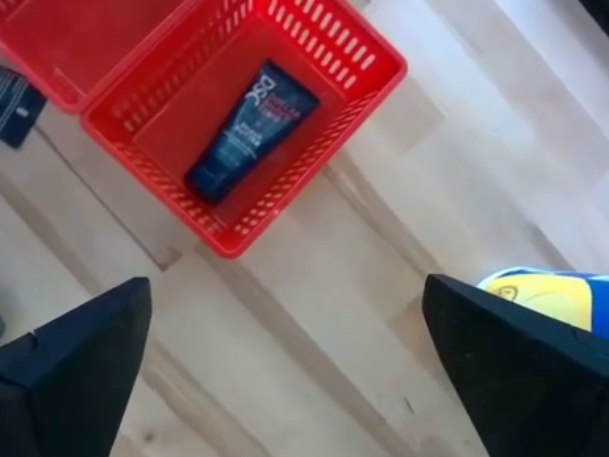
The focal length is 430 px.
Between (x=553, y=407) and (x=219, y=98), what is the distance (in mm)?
256

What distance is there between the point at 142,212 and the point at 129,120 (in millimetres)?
59

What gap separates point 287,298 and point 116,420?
0.21 meters

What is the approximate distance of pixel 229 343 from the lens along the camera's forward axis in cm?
27.8

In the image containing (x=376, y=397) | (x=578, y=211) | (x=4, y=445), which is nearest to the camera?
(x=4, y=445)

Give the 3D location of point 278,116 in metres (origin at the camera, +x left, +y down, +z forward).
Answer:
(0.018, -0.072, 0.277)

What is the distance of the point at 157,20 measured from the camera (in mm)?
274

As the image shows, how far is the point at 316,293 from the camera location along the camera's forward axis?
0.29 metres

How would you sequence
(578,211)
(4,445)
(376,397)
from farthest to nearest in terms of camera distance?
(578,211), (376,397), (4,445)

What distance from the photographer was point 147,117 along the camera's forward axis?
0.26 m

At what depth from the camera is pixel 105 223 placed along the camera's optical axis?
26.3cm

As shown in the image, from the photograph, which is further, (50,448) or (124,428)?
(124,428)

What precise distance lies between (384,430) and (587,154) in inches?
9.82

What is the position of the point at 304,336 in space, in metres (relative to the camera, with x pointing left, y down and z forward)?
(0.001, 0.072, 0.289)

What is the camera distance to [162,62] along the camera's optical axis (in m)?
0.24

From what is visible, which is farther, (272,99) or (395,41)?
(395,41)

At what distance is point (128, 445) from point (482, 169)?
1.003ft

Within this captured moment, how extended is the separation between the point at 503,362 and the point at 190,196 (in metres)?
0.22

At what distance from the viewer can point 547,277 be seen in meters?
0.27

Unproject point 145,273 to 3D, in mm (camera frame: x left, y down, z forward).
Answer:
(103, 29, 268)

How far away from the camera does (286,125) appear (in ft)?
0.91

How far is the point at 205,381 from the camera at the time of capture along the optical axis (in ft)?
0.90

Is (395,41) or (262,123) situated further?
(395,41)
